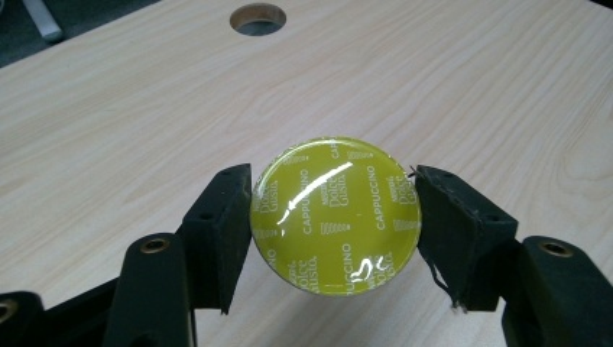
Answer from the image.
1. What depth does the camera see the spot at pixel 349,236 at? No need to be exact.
About 8 cm.
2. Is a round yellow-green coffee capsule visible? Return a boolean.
True
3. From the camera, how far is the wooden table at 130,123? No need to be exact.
About 21 cm.
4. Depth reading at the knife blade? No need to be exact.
Not in frame.
